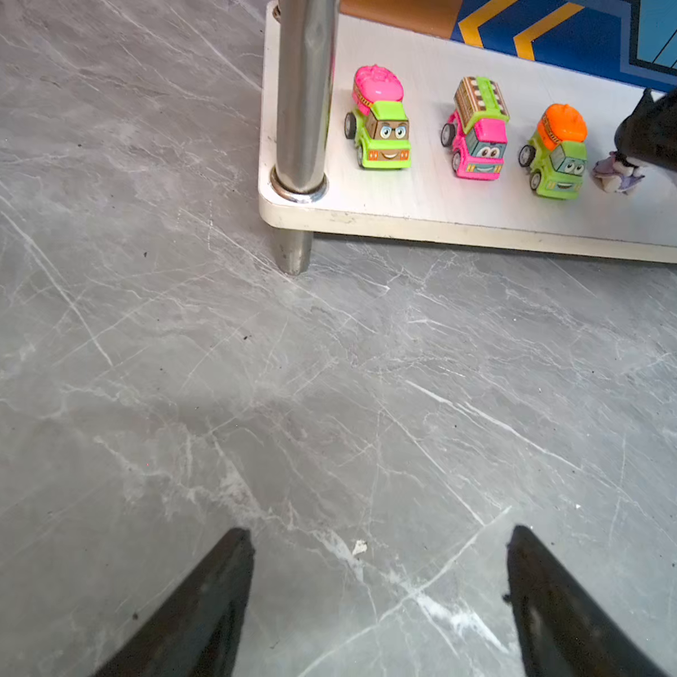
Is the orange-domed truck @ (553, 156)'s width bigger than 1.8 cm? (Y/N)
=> Y
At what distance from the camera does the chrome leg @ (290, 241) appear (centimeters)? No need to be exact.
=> Approx. 23 cm
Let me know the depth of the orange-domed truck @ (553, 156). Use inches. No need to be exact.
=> Approx. 10 in
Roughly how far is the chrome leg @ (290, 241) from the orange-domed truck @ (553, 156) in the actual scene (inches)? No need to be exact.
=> Approx. 7 in
